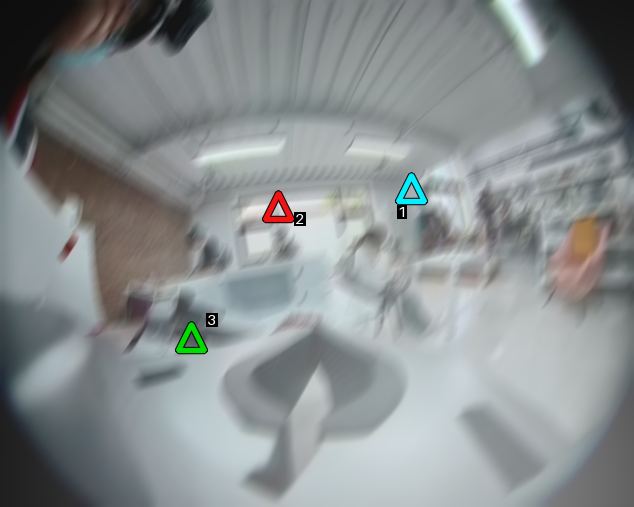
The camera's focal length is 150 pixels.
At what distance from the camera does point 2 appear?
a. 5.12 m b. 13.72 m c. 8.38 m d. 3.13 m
d. 3.13 m
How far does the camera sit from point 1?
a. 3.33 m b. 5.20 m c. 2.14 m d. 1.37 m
a. 3.33 m
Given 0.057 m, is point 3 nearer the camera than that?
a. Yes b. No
b. No
